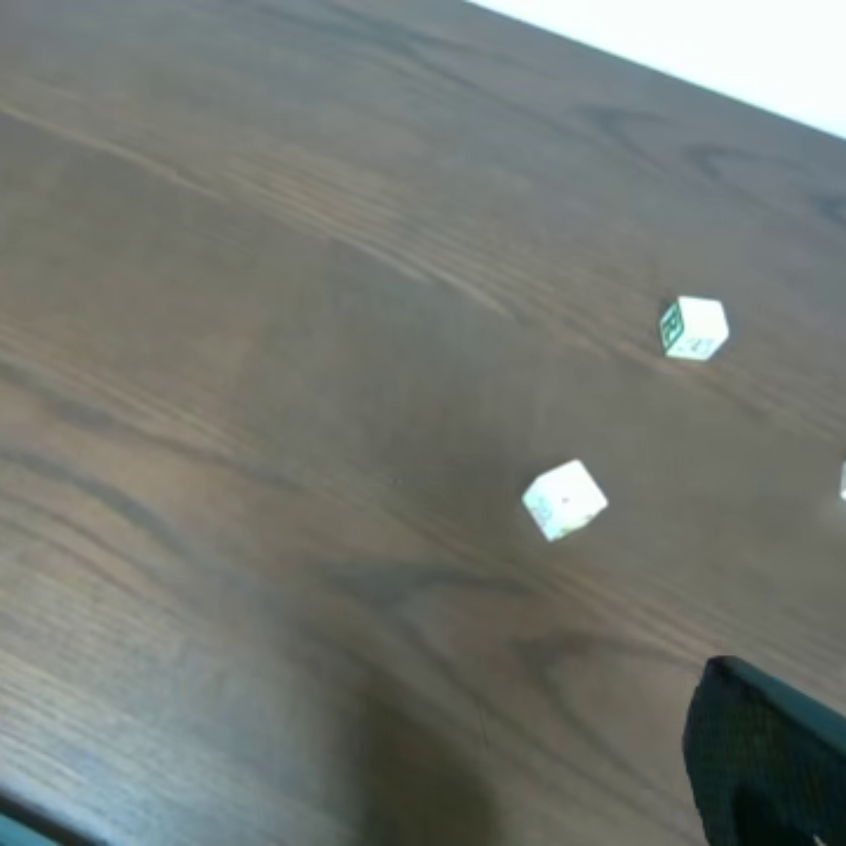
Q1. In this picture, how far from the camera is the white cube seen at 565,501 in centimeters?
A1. ~42.4 cm.

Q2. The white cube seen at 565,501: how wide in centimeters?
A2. ~3.8 cm.

